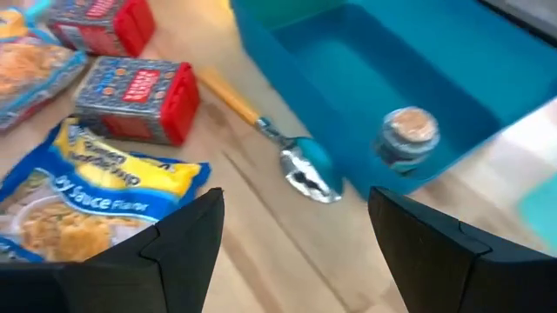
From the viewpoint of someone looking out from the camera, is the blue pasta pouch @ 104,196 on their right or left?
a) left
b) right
a)

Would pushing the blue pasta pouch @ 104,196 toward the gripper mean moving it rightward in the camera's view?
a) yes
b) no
a)

